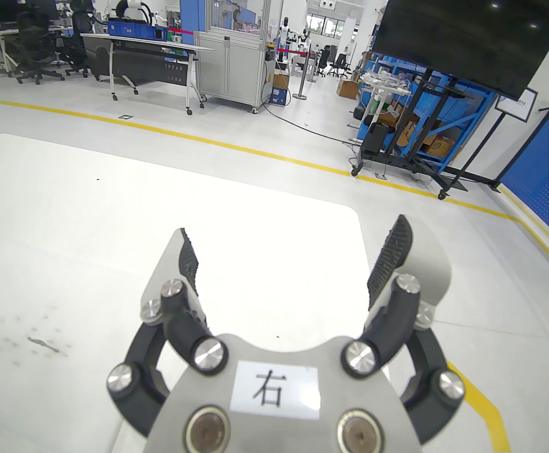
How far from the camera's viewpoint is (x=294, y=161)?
2220mm

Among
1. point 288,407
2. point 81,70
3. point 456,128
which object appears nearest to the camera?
point 288,407

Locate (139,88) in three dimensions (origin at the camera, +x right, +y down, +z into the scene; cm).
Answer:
(-229.1, -216.9, 320.9)

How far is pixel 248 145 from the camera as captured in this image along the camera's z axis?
2.343 m

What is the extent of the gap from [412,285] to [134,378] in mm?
103

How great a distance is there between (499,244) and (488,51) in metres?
1.583

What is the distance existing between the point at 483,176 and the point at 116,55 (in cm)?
512.6

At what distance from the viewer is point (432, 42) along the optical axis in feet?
4.827

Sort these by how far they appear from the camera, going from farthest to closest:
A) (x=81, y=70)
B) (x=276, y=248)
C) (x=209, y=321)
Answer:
(x=81, y=70) → (x=276, y=248) → (x=209, y=321)

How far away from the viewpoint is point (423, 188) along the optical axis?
7.264 feet

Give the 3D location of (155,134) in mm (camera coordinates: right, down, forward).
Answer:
(-1346, -939, 2200)

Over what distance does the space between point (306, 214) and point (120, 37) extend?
11.520 ft

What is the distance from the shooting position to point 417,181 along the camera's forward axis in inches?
90.91

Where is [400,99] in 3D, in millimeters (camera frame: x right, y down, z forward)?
(1557, -1515, 2510)

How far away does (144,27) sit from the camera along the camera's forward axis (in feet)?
7.692

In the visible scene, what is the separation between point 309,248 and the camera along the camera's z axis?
15.22 inches

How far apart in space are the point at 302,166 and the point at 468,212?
1.694 metres

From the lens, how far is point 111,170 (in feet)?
1.489

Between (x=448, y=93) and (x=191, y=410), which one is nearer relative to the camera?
(x=191, y=410)

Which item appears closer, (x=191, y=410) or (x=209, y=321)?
(x=191, y=410)

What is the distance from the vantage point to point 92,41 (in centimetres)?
264.4

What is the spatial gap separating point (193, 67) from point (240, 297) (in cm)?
361.0

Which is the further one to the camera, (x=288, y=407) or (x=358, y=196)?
(x=358, y=196)
